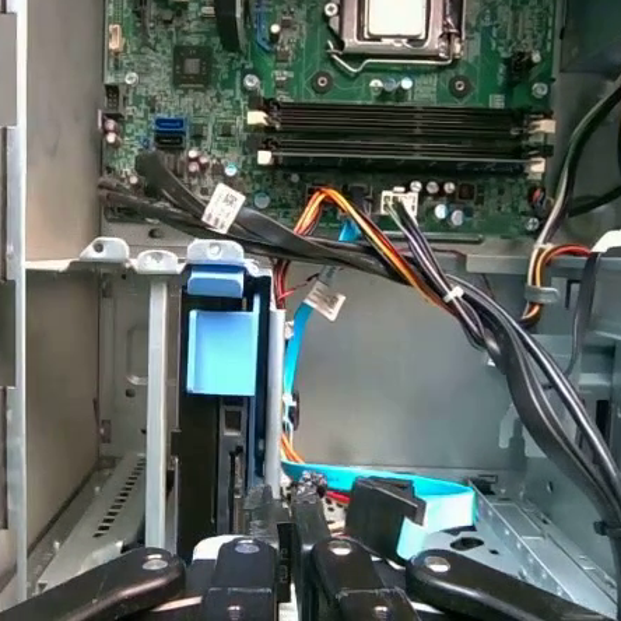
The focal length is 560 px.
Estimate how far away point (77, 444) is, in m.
0.280
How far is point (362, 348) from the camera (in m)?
0.332
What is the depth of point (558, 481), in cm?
28.4
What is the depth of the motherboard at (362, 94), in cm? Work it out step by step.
True span ≈ 24.1 cm
Endpoints: (105, 94), (550, 94)
Span in the image = 550 - 105 = 445 px
Depth = focal length * true span / span in the image = 560 * 24.1 / 445 = 30.3 cm
